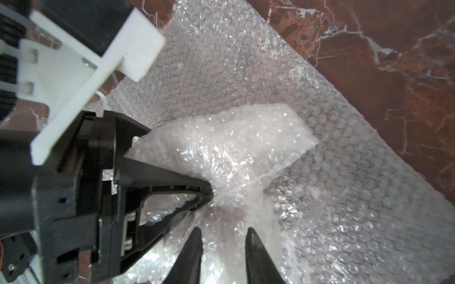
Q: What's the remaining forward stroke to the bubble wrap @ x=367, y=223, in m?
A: Roughly 0.049 meters.
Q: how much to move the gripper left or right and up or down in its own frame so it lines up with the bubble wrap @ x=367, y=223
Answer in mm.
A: It's 146 millimeters right and 52 millimeters down.
